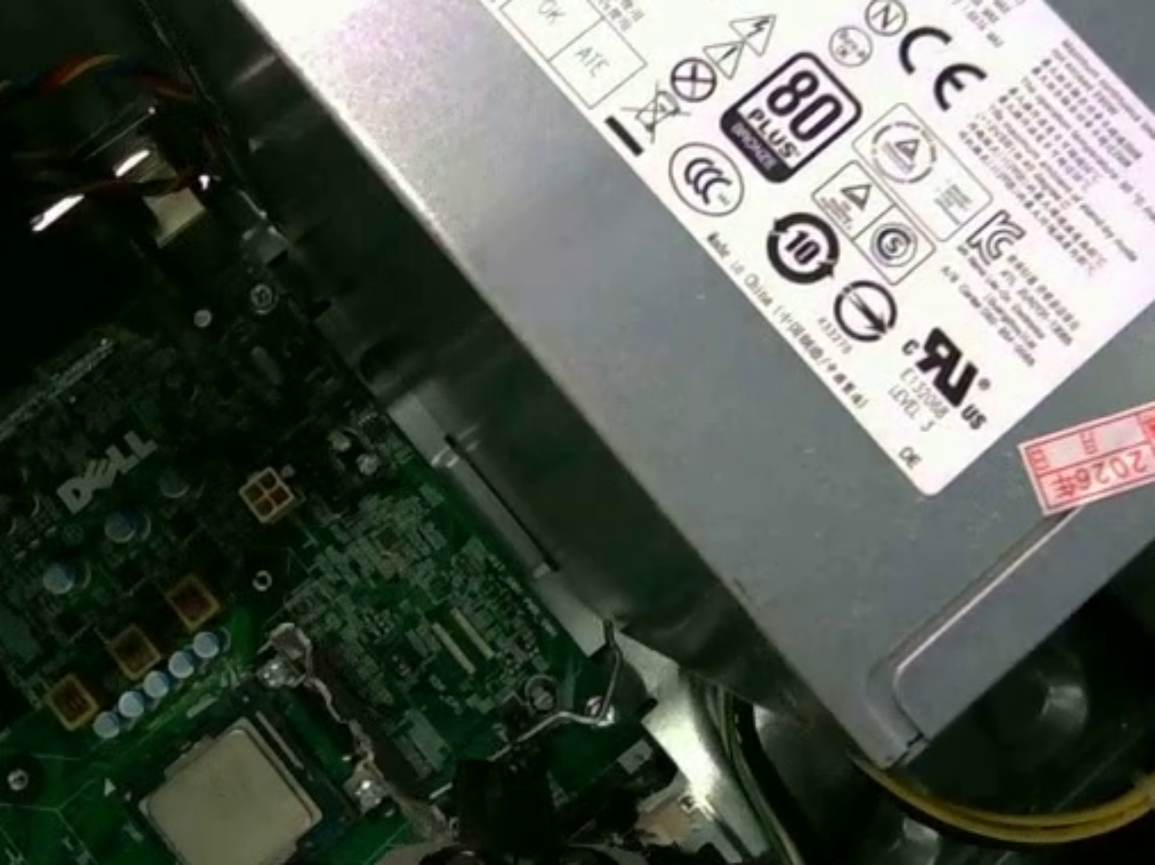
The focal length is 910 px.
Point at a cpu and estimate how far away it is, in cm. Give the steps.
Pixel: (227, 804)
Opposite edges: (174, 855), (285, 767)
Span in pixels = √((285 − 174)² + (855 − 767)²) = 142 px
True span ≈ 3.3 cm
Depth = focal length × true span / span in pixels = 910 × 3.3 / 142 = 21.1 cm
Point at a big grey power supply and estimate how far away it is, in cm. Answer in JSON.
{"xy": [749, 229], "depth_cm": 8.5}
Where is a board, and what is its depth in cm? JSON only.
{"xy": [382, 605], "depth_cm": 22.2}
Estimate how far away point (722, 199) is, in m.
0.086
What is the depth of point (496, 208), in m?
0.086
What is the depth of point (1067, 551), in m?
0.082
